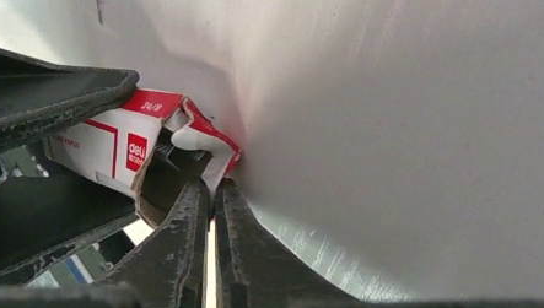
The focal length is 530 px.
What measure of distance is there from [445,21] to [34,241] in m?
0.13

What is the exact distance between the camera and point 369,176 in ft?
0.36

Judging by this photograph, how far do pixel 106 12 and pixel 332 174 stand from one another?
98mm

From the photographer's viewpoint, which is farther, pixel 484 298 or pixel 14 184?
pixel 14 184

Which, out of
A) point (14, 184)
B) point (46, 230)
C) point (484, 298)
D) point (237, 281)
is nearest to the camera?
point (237, 281)

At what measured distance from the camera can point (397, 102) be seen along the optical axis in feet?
0.32

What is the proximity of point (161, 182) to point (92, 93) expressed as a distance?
3.1 centimetres

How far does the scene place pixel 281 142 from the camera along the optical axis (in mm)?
126

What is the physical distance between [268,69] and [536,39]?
57mm

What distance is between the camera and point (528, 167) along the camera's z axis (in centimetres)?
8.3

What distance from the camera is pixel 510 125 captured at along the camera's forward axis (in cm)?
8.2

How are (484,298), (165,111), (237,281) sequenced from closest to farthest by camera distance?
1. (237,281)
2. (484,298)
3. (165,111)

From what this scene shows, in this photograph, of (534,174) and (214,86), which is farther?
(214,86)

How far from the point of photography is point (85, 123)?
0.492ft

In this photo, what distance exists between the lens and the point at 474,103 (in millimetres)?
85

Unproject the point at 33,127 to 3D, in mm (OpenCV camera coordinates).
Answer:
(-64, -7, 136)

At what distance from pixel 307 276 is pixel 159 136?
68mm

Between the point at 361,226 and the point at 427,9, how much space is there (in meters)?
0.05

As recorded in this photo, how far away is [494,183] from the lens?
0.291 feet

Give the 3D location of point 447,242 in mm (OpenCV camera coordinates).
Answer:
(32, 16, 101)

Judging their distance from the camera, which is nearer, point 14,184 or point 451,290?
point 451,290

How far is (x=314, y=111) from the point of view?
0.370 feet

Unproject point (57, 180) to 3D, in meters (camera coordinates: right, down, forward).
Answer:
(-0.074, 0.009, 0.175)
